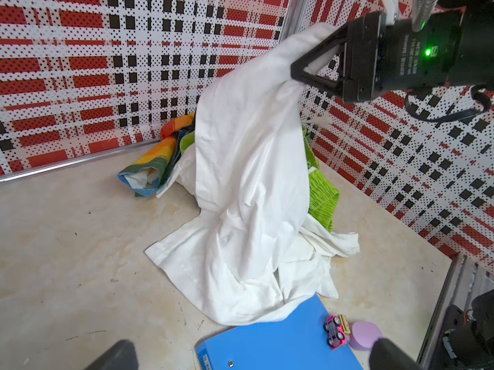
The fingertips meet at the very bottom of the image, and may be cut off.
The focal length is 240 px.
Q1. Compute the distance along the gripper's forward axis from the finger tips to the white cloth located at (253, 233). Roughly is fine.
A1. 259 mm

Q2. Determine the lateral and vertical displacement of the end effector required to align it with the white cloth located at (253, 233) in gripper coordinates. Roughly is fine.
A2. right: 6 mm, down: 104 mm

